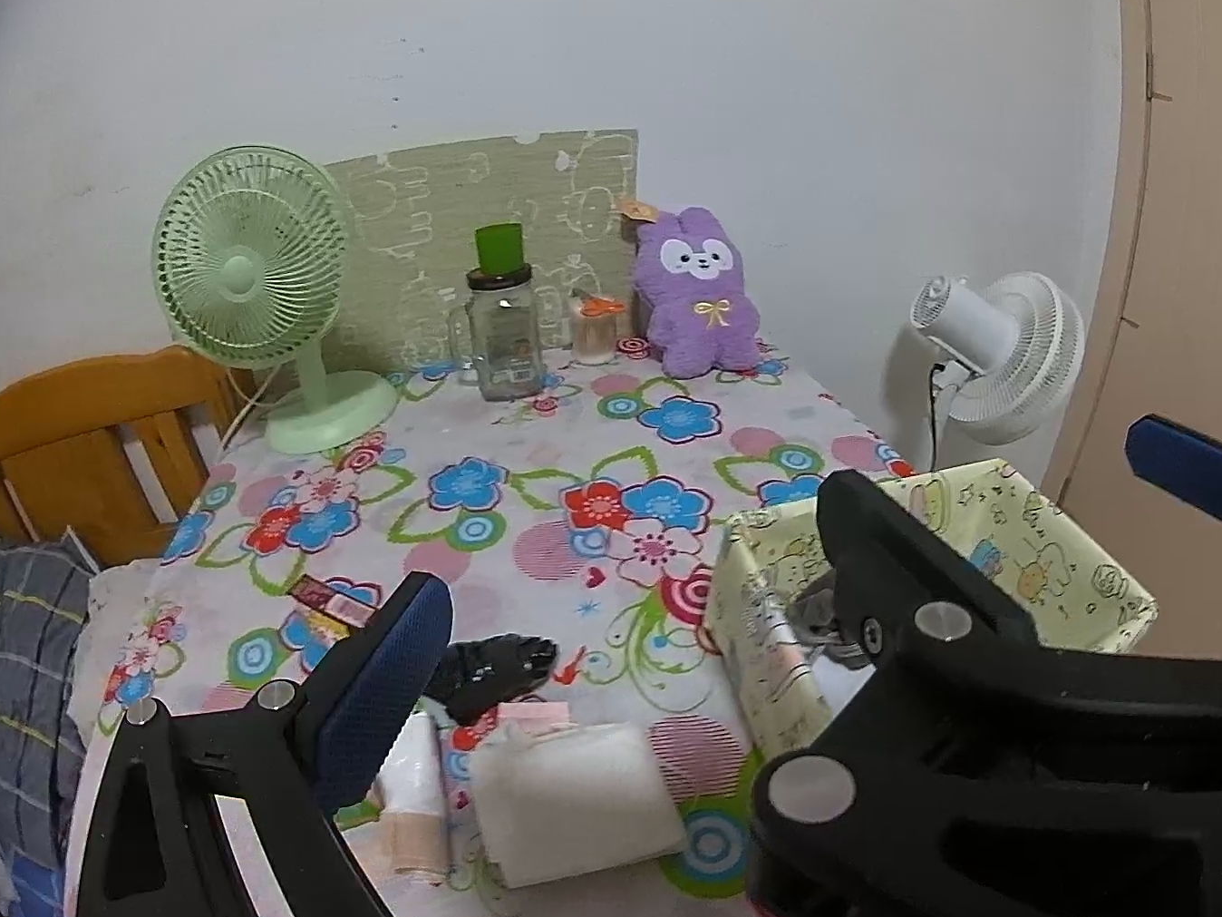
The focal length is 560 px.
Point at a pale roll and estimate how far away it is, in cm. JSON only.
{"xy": [416, 801], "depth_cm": 19.8}
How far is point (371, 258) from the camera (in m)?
0.602
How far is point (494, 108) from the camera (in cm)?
56.8
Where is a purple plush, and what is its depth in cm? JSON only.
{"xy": [697, 297], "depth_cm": 63.2}
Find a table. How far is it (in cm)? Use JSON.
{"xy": [529, 502], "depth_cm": 44.2}
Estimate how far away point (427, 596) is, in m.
0.099
